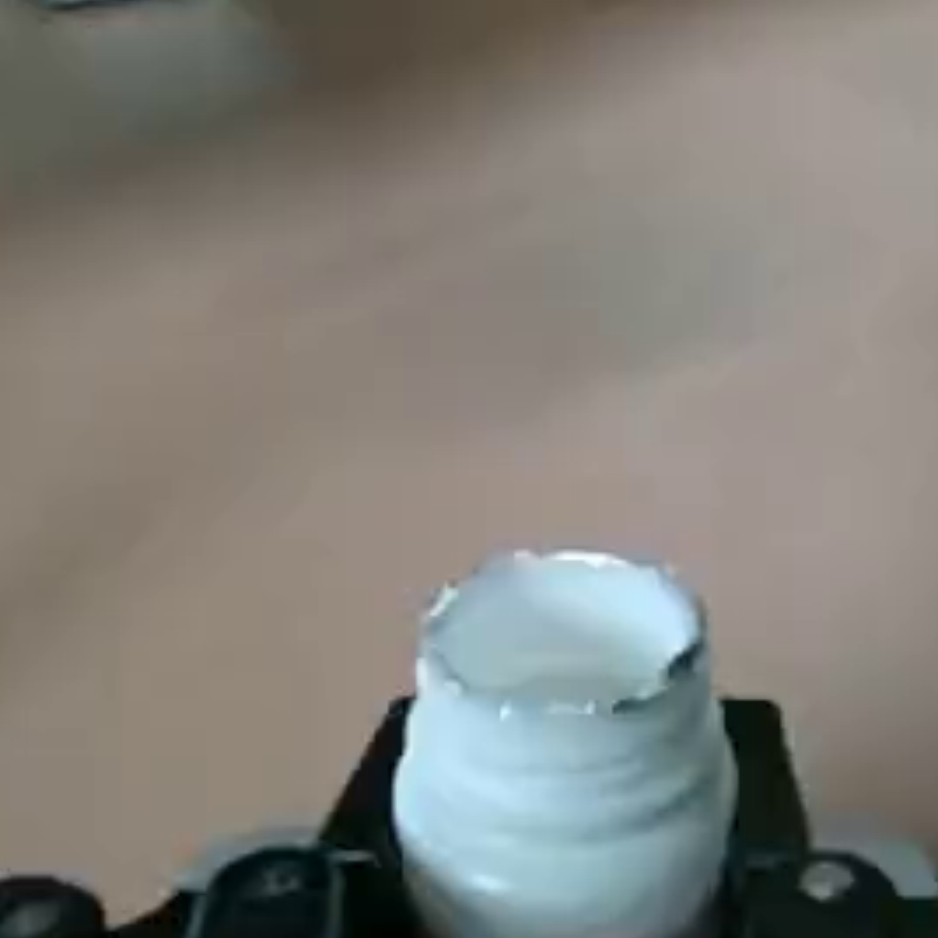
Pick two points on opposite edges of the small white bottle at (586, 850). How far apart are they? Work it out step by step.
Real size ≈ 2.8 cm
Edge pixels: (404, 850), (722, 850)
Size in the image = 722 − 404 = 318 px
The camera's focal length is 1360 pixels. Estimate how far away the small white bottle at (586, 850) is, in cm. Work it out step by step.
Distance from the camera = focal length × real size / size in the image = 1360 × 2.8 / 318 = 12.0 cm
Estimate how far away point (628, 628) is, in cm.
12.5
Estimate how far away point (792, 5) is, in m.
0.72
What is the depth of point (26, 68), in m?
0.89
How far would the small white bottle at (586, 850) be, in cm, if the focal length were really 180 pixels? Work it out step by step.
Distance from the camera = focal length × real size / size in the image = 180 × 2.8 / 318 = 1.6 cm
